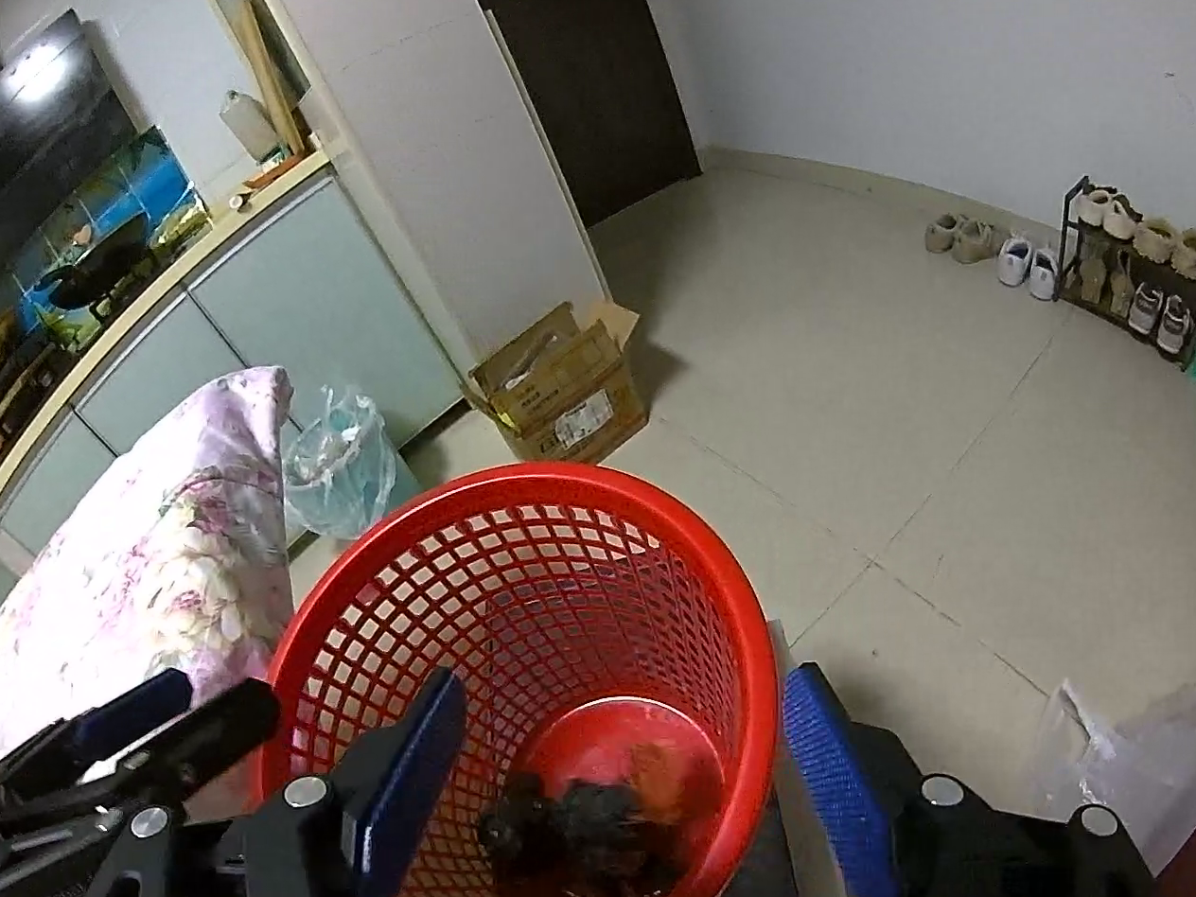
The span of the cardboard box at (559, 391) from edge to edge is 28.2cm.
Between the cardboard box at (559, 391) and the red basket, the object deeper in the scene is the cardboard box.
